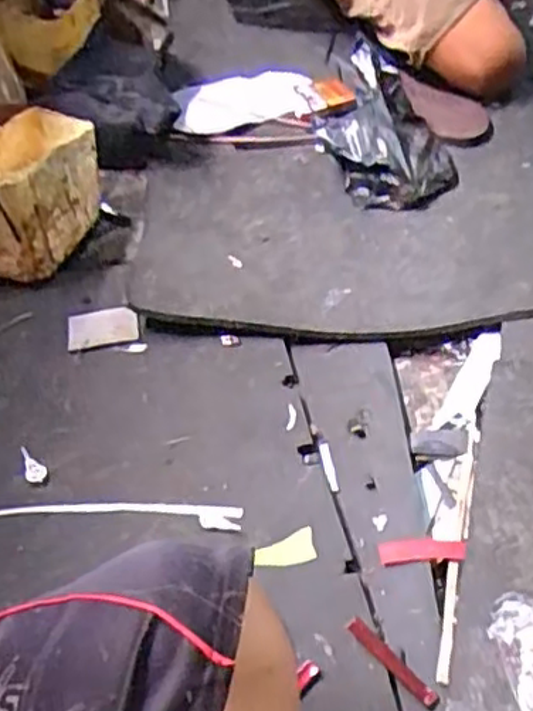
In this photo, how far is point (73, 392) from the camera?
79.9cm

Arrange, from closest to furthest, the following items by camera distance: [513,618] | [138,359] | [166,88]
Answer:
1. [513,618]
2. [138,359]
3. [166,88]

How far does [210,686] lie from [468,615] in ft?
0.902

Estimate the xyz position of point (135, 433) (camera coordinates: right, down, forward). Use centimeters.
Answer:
(-12.1, 7.5, 75.1)

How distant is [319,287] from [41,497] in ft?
1.255

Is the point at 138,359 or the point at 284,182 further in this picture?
the point at 284,182

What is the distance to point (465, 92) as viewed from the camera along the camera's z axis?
120.4cm

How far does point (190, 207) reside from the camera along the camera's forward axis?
3.450 feet

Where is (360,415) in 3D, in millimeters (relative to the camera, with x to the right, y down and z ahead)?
(90, 58, 746)

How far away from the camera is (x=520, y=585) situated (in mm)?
586

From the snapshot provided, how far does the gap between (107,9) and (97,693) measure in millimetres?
1042

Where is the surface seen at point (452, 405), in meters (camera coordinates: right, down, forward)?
(0.180, 0.049, 0.755)

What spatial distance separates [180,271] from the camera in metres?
0.924

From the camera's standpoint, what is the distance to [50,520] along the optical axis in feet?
2.225

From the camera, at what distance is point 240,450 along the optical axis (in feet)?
2.374

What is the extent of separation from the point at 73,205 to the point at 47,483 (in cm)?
34.0

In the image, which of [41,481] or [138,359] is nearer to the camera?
[41,481]

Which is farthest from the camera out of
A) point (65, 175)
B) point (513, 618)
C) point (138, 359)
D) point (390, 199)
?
point (390, 199)

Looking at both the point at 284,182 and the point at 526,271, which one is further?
the point at 284,182

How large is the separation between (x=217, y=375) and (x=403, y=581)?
295mm

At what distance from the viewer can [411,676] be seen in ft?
1.809

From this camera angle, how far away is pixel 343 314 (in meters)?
0.860

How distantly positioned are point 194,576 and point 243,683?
0.059 m
